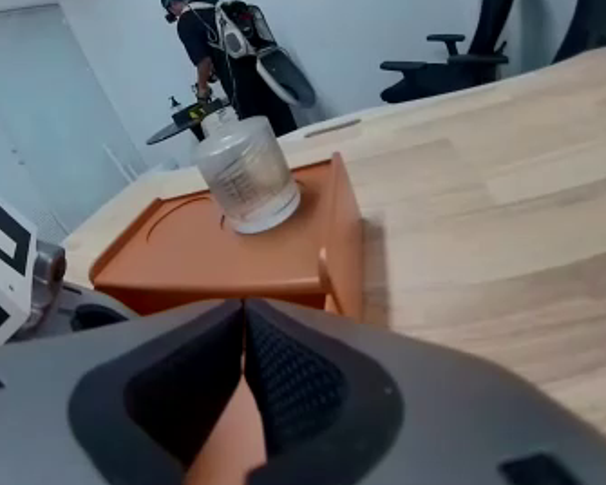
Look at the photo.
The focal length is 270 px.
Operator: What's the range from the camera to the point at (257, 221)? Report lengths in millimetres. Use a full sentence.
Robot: The point at (257, 221) lies at roughly 206 mm from the camera.
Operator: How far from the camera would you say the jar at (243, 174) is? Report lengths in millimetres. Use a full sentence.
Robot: The estimated depth of the jar at (243, 174) from the camera is 183 mm.
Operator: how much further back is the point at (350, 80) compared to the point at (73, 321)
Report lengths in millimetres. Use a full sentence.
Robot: The additional distance from the camera to the point at (350, 80), beyond the point at (73, 321), is 1607 mm.
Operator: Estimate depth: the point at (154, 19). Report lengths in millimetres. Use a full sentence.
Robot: From the viewpoint of this photo, the point at (154, 19) is 1495 mm away.
